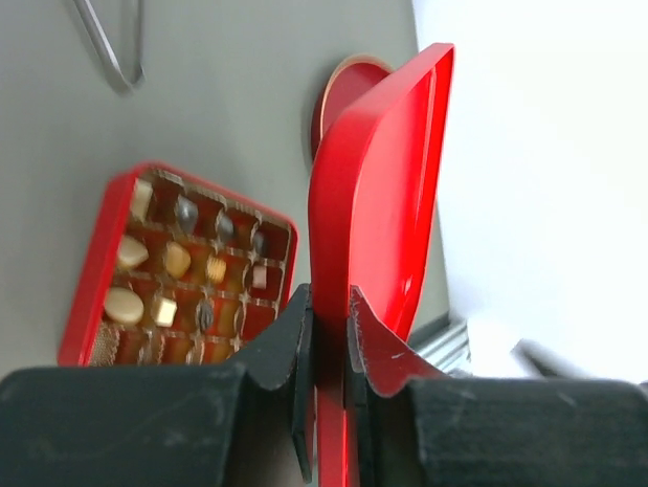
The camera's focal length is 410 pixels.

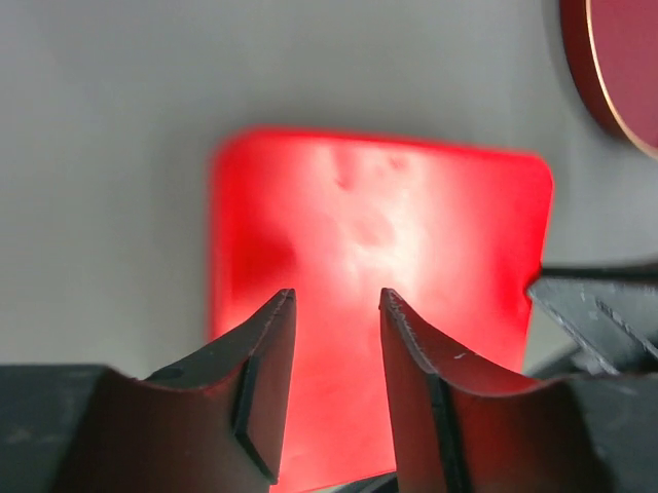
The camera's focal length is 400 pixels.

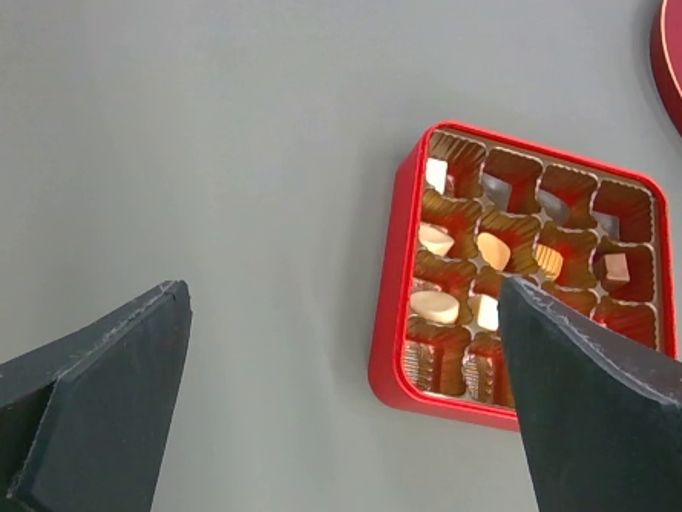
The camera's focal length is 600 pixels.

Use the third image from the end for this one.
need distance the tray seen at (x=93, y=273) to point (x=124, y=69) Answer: 7.6 inches
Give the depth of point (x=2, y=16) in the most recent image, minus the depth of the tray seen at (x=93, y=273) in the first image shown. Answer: 3.2 inches
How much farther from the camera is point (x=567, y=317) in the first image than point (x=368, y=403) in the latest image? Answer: 13.8 inches
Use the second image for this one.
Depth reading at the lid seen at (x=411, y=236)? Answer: 7.7 inches
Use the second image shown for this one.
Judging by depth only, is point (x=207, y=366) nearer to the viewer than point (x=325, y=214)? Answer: Yes
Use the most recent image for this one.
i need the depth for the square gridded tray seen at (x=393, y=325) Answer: 14.1 inches
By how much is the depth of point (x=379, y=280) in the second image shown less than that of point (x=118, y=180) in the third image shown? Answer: 7.6 inches
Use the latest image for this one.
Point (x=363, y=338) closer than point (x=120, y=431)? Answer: No
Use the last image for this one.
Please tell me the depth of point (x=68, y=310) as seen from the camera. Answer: 14.0 inches
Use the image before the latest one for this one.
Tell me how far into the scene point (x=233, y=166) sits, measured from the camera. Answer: 6.4 inches
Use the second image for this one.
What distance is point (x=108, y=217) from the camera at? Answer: 7.9 inches
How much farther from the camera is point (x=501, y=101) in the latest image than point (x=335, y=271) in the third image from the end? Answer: 14.7 inches
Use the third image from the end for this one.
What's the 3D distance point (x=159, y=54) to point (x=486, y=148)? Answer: 24.3 inches
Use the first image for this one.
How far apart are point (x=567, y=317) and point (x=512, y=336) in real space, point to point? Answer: 4.4 inches
